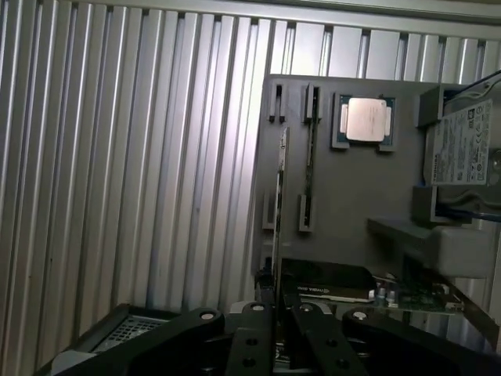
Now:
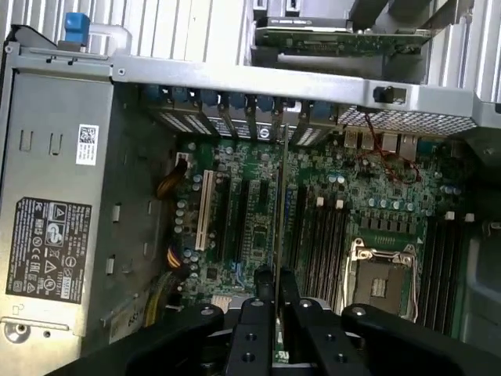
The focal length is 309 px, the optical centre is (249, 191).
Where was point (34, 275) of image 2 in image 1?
out of view
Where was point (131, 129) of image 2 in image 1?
out of view
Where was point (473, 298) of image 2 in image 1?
out of view
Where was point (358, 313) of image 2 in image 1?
on the gripper
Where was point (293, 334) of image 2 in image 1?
on the gripper
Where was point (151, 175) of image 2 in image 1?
out of view
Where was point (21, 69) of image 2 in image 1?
out of view
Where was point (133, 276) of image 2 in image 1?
out of view
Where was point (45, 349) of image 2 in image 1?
out of view
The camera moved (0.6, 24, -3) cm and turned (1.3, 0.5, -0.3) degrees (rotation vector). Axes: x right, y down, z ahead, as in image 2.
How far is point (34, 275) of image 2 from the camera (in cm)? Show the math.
Match in image 1: out of view, so can't triangulate
Depth by eye ≈ 19.6 cm
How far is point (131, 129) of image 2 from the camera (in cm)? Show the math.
Match in image 1: out of view, so can't triangulate
Depth by eye ≈ 22.8 cm
